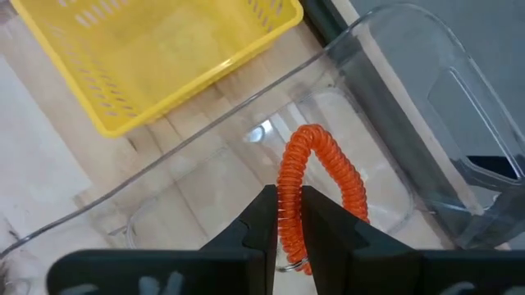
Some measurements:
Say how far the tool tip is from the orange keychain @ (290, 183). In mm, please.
roughly 4 mm
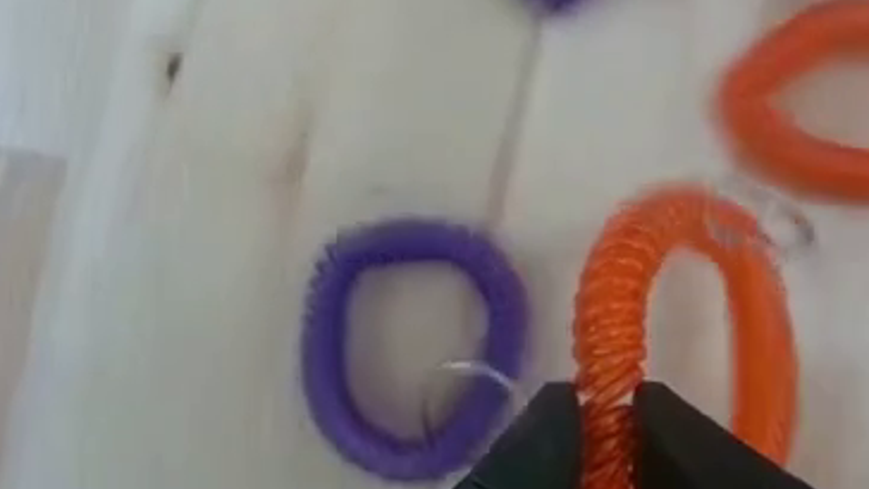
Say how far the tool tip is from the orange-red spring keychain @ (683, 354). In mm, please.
roughly 56 mm
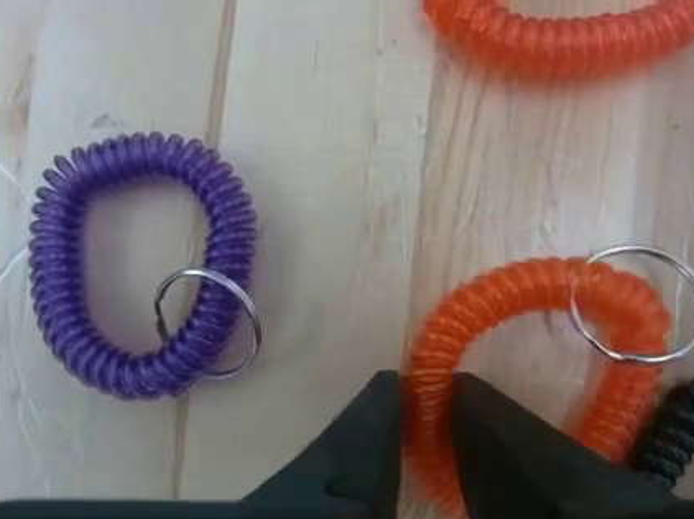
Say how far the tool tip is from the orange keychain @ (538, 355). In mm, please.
roughly 23 mm
